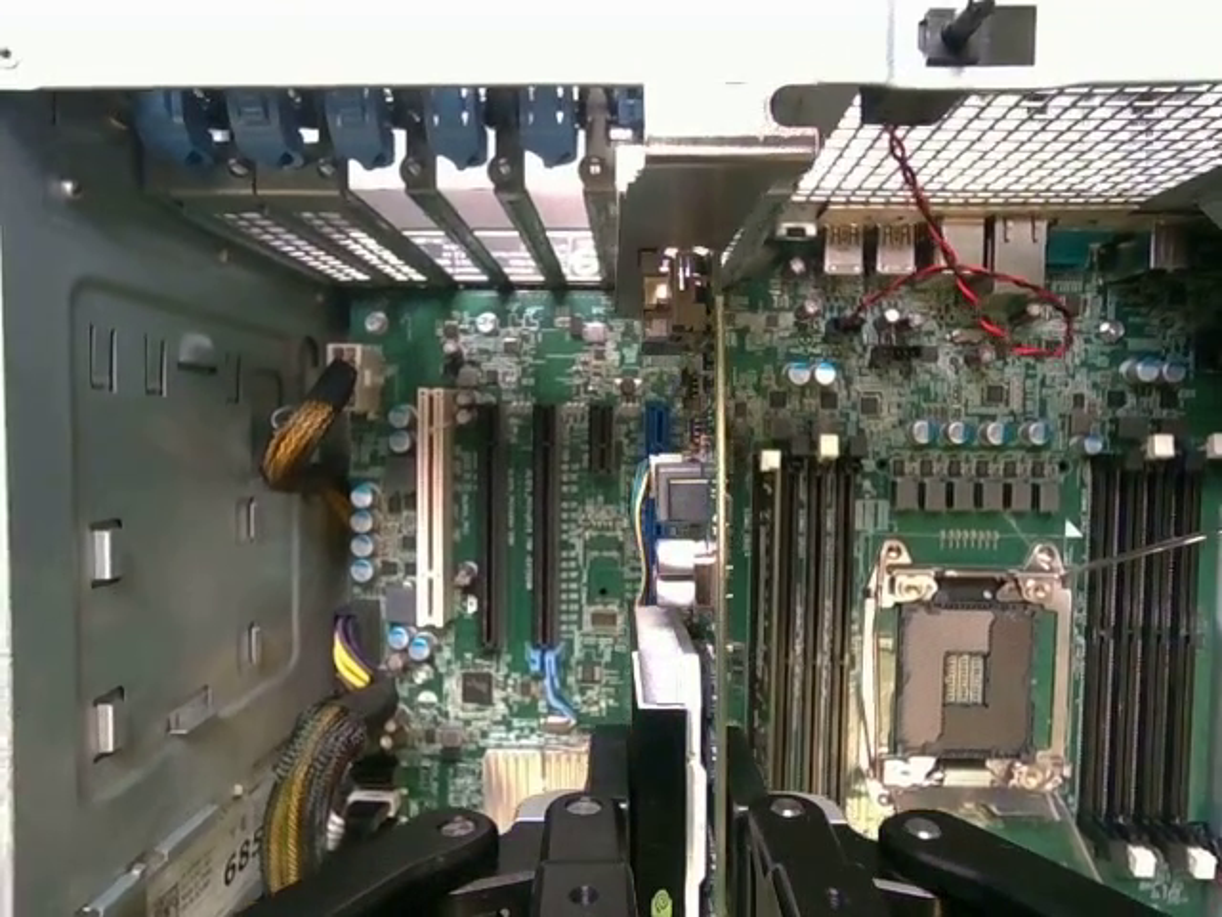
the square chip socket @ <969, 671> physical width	5 centimeters
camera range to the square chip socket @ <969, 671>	28 centimeters
